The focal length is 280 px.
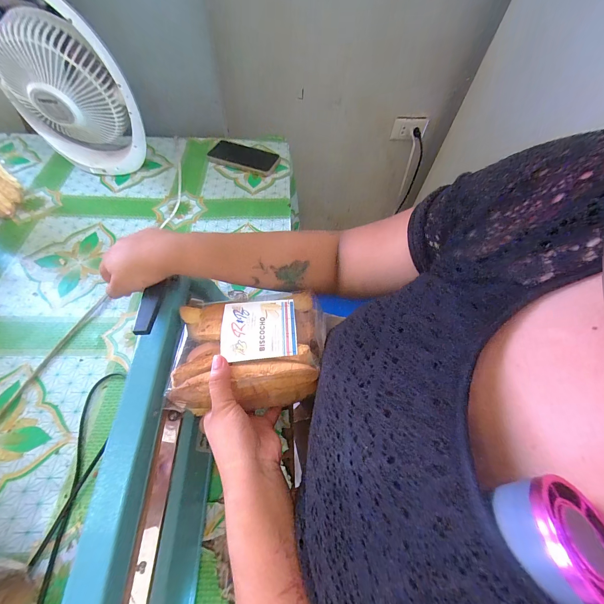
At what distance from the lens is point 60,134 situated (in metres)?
0.58

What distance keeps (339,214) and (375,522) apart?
1409 millimetres

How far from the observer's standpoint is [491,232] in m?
0.19

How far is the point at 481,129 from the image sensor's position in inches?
35.50

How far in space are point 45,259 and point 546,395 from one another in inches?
27.48

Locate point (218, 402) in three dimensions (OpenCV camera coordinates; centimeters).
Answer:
(-7.4, 8.8, 25.0)

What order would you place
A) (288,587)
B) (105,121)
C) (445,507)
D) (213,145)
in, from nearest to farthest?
(445,507)
(288,587)
(105,121)
(213,145)

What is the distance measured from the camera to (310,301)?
332 mm

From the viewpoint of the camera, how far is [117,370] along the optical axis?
411 mm

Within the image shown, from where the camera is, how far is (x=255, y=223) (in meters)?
0.57

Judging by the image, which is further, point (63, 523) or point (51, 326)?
point (51, 326)

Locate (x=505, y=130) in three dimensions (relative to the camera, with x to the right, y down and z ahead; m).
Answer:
(0.644, -0.544, 0.894)

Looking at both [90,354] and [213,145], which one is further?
[213,145]

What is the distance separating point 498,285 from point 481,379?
2.25 inches

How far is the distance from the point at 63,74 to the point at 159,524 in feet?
2.23

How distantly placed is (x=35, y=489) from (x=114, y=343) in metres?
0.19

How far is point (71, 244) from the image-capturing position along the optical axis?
52.9 cm

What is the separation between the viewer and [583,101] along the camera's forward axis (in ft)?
2.52

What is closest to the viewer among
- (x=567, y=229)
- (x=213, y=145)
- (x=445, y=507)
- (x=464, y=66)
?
(x=445, y=507)

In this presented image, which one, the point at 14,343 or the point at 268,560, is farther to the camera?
the point at 14,343

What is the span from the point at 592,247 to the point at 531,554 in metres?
0.14

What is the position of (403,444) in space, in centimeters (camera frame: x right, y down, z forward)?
(5.4, 7.5, 15.0)

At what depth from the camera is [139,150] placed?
1.966 feet
